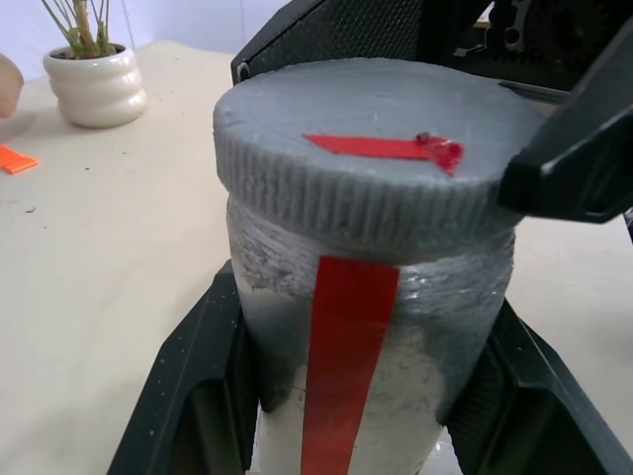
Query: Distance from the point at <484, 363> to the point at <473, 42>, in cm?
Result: 8.1 cm.
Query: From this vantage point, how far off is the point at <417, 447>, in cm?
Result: 7.0 cm.
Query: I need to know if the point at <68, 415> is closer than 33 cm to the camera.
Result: Yes.
